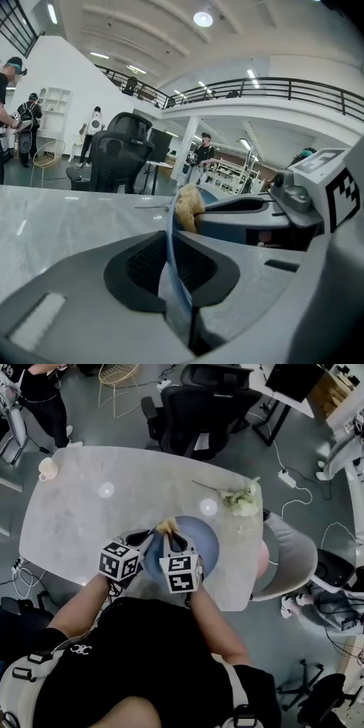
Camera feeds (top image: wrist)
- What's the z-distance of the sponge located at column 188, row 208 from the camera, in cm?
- 11 centimetres
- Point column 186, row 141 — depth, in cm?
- 351 centimetres
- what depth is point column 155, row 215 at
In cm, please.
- 45 centimetres
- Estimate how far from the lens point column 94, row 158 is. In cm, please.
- 50 centimetres
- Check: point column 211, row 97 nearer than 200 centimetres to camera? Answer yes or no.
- No
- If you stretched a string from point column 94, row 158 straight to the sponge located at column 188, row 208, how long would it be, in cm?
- 67 centimetres
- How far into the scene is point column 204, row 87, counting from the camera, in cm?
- 317 centimetres
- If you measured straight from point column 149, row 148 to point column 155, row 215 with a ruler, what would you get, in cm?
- 58 centimetres
